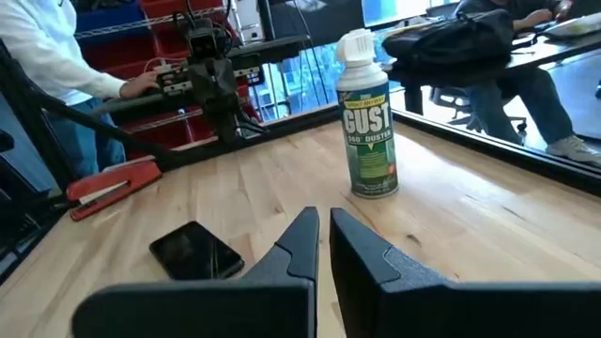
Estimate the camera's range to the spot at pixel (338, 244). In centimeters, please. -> Approx. 8.4 cm.
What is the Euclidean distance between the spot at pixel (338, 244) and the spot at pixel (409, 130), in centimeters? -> Approx. 59.3 cm.
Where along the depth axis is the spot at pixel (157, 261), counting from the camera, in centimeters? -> Approx. 39.1 cm.
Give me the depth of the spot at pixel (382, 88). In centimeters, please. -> Approx. 37.5 cm.
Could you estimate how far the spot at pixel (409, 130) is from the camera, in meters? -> Approx. 0.627 m.
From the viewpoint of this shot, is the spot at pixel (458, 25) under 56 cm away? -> No.
